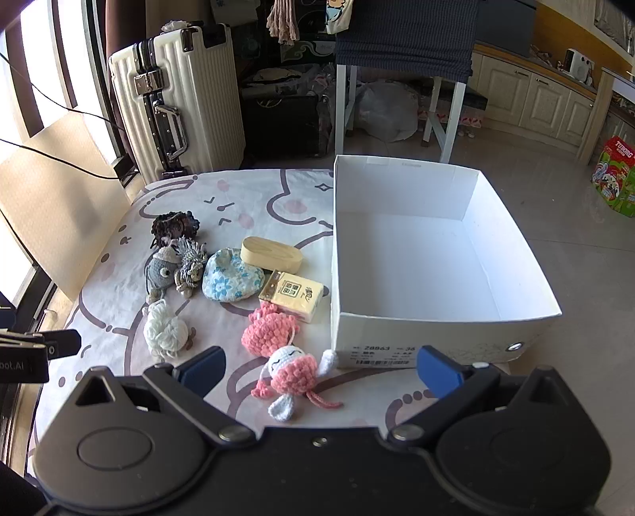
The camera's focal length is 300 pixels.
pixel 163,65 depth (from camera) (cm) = 44.3
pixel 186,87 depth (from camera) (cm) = 49.2
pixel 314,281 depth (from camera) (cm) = 43.1
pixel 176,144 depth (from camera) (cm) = 59.0
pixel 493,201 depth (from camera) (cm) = 41.1
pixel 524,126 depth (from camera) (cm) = 131.2
